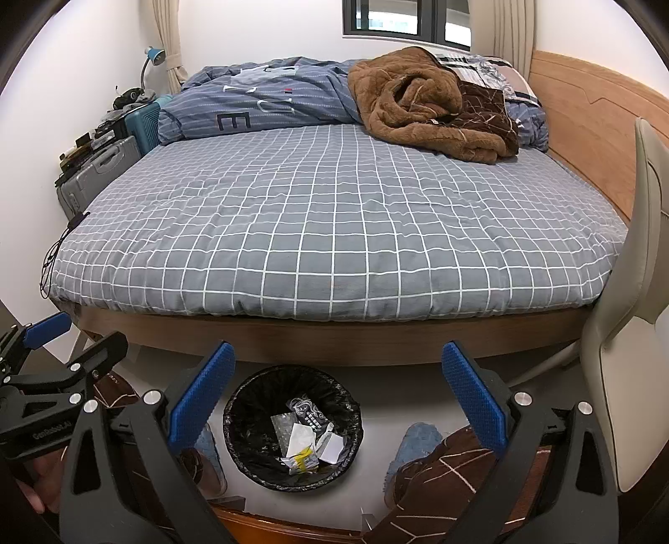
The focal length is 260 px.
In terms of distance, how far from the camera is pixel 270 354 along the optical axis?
503mm

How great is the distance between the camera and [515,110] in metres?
0.818

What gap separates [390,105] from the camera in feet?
2.525

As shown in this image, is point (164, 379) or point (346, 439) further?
point (164, 379)

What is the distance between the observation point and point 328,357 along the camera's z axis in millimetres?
500

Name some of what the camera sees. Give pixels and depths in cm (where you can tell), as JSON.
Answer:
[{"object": "pale chair", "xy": [627, 335]}, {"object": "black liner", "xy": [247, 402], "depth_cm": 49.8}]

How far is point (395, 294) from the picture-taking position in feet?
1.175

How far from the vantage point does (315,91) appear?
0.859 meters

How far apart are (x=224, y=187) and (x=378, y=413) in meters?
0.740

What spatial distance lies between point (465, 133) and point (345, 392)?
0.783m

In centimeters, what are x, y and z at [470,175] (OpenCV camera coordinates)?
(34.8, -26.2, 59.6)

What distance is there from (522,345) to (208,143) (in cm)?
127.8

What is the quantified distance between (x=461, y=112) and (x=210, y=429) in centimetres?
143.3

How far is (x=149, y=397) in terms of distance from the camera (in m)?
0.061

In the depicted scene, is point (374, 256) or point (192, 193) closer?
point (374, 256)

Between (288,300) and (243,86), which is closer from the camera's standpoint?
(288,300)

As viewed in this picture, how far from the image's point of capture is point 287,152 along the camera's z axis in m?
0.731

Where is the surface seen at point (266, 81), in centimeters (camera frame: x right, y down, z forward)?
(-32.7, -84.4, 87.3)
